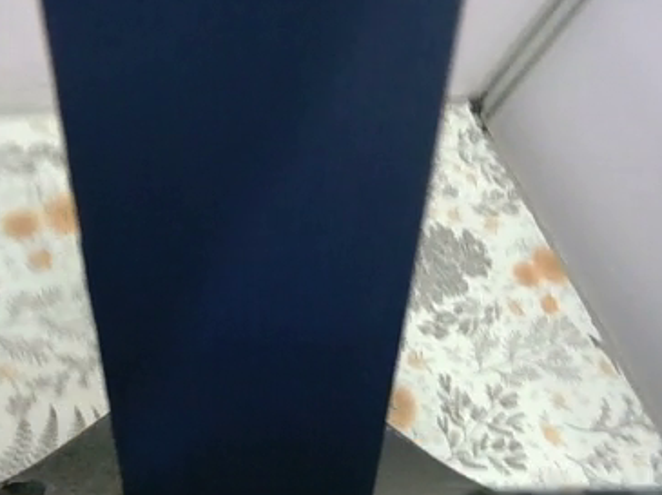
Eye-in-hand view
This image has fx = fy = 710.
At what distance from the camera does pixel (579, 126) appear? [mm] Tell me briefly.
Pixel (579, 126) appears at a camera distance of 839 mm.
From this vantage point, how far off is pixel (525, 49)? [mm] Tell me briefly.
In camera coordinates, pixel (525, 49) has a depth of 875 mm.
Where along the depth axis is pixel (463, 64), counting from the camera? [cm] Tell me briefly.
Looking through the camera, pixel (463, 64) is about 87.1 cm away.
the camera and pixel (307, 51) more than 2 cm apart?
Yes.
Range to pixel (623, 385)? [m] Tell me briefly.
In this image, the depth of pixel (623, 385) is roughly 0.745 m.
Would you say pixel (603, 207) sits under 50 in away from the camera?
Yes.
